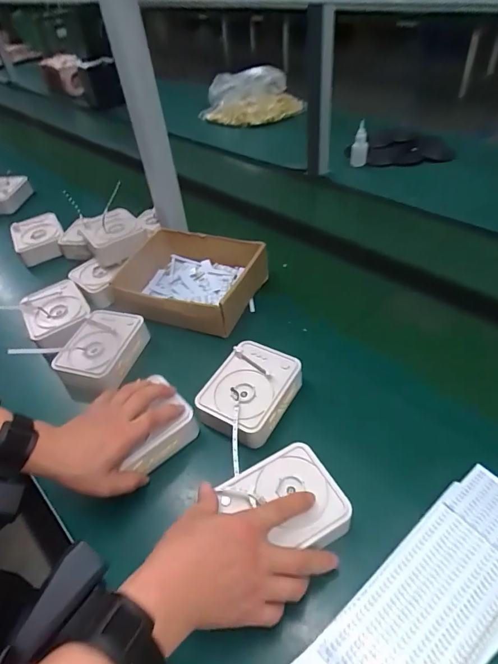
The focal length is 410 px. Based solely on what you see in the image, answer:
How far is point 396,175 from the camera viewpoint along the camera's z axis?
1.018 meters

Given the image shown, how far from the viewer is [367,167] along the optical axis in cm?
102.2

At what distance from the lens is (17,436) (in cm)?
40.3

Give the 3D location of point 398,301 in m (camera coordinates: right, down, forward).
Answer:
(0.239, -0.048, 0.655)

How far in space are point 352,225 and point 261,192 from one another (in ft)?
1.085

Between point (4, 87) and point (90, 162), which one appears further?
point (4, 87)

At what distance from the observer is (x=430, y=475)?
0.539 metres

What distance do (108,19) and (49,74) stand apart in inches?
61.57

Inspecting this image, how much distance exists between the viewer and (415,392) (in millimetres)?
524

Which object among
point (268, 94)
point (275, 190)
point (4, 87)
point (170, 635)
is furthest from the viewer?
point (4, 87)

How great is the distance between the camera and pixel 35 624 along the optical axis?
0.272m

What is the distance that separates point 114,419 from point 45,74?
1998 mm

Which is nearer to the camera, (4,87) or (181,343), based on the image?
(181,343)

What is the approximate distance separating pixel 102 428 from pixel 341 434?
12.18 inches

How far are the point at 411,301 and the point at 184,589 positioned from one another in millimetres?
521

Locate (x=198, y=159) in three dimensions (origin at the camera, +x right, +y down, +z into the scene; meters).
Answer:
(-0.159, -0.539, 1.282)

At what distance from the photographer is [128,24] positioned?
1.847 ft

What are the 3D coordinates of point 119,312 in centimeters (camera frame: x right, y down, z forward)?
(-20.7, -3.2, 65.5)

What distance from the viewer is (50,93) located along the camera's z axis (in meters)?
1.832

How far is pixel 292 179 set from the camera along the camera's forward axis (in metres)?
1.094

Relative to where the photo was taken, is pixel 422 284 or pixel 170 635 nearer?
pixel 170 635

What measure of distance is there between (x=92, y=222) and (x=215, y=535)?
0.611 m

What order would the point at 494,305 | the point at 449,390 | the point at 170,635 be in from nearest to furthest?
the point at 170,635
the point at 449,390
the point at 494,305
